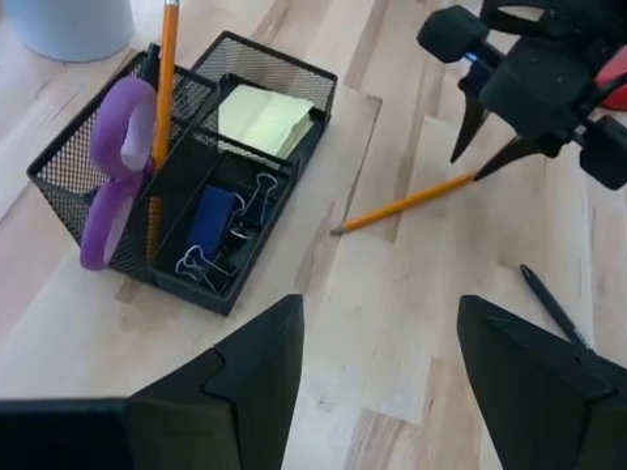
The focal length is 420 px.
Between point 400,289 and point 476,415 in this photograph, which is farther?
point 400,289

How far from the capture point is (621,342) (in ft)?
1.05

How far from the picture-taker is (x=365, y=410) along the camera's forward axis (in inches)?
10.73

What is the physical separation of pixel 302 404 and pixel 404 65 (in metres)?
0.35

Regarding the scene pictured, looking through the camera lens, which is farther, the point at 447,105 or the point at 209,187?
the point at 447,105

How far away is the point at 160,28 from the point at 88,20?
7.5 cm

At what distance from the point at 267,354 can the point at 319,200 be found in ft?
0.91

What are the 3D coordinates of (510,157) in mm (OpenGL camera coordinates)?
(160, 63, -332)

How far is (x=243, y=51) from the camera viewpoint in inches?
14.30

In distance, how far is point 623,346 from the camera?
12.63 inches

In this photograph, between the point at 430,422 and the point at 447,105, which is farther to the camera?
the point at 447,105

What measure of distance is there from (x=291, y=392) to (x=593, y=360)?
5.8 cm

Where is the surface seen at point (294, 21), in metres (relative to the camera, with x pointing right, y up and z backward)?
(-0.019, 0.225, -0.449)

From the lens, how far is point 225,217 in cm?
29.3

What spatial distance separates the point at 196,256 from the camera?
0.946ft

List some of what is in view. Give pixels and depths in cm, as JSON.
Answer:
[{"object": "orange pencil", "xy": [409, 201], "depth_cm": 35.3}]

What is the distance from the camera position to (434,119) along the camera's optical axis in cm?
41.1

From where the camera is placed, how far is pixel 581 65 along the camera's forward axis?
0.825ft
